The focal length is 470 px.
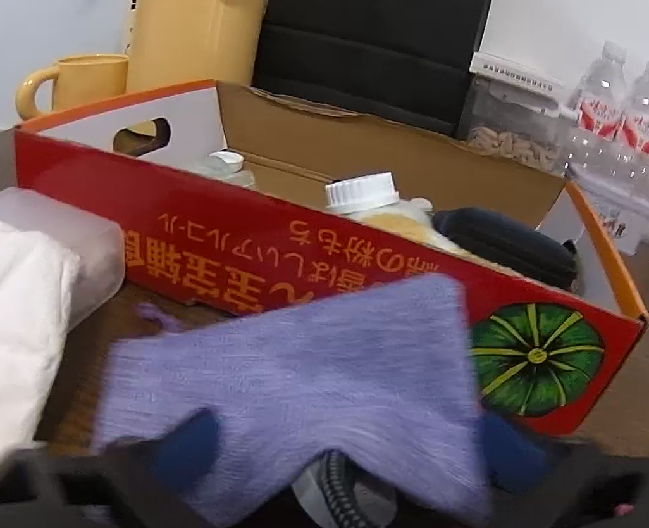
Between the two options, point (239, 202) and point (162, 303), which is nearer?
point (239, 202)

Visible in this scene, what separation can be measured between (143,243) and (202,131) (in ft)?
0.688

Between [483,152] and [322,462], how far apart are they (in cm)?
30.8

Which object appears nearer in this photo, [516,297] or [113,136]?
[516,297]

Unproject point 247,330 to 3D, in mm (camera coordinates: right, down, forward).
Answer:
(-28, 24, 170)

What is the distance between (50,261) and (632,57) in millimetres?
641

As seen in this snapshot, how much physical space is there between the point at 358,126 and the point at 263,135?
8.9 centimetres

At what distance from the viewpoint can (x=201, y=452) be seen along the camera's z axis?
0.353ft

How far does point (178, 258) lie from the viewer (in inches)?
8.20

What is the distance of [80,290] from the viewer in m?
0.190

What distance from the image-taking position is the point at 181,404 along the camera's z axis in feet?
0.454

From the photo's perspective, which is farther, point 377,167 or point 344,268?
point 377,167

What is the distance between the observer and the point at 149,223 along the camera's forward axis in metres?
0.204

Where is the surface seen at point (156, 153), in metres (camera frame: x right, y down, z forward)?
(-0.129, -0.086, 0.339)

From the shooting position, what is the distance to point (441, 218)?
0.252m

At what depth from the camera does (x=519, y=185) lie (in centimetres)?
35.5

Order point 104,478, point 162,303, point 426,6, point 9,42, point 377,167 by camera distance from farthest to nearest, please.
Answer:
point 9,42 > point 426,6 > point 377,167 > point 162,303 > point 104,478

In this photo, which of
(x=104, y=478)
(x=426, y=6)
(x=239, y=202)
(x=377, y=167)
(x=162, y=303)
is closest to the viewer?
(x=104, y=478)

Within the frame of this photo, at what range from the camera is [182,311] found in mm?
218

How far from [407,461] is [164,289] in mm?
152

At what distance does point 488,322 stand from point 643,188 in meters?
0.468

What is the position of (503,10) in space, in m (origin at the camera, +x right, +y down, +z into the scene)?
(0.223, -0.331, 0.510)

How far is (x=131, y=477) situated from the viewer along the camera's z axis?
72mm
